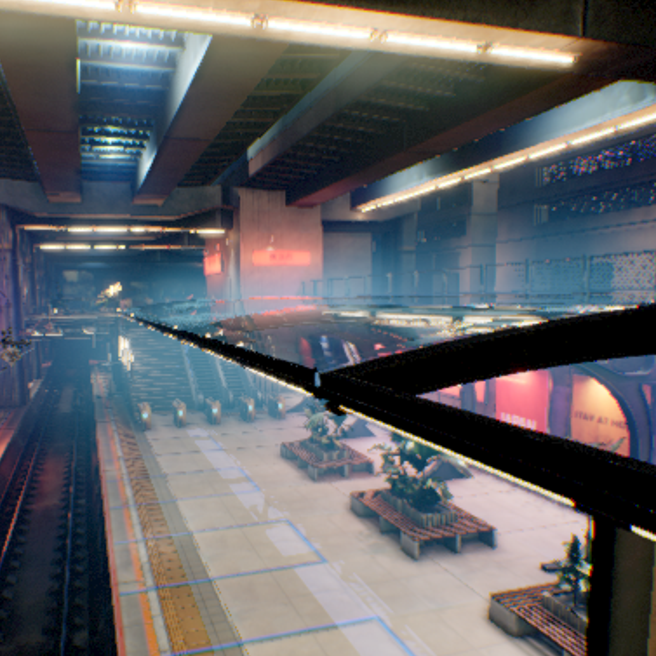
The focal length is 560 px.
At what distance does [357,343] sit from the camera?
28.6 metres

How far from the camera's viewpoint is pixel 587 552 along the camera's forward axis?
12154mm

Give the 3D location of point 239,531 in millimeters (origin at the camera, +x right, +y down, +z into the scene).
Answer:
(-2831, 6382, 16735)

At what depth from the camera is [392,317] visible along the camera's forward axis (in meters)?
9.44

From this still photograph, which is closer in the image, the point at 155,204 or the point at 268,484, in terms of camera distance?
the point at 268,484

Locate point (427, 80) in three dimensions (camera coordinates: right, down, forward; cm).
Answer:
(358, -947, 2320)

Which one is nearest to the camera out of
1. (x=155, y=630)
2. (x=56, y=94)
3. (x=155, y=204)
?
(x=155, y=630)

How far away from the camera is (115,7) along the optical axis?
9.62 metres

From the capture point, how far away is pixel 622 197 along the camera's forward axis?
4421cm

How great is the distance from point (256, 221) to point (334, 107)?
53.5ft

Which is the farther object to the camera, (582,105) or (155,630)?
(582,105)

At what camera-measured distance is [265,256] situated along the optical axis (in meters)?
41.5

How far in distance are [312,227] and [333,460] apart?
2422cm

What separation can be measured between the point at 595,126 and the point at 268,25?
18.6m

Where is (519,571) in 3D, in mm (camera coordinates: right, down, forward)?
(4868, 6437, 15133)

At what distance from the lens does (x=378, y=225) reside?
4745cm

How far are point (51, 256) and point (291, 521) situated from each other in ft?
209

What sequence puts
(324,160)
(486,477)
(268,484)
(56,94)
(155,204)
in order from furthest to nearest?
1. (155,204)
2. (324,160)
3. (486,477)
4. (268,484)
5. (56,94)

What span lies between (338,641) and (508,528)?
330 inches

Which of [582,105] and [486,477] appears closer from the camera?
[486,477]

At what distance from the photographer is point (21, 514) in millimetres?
20300

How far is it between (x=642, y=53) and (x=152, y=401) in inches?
1194

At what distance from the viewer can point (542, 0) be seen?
490 inches
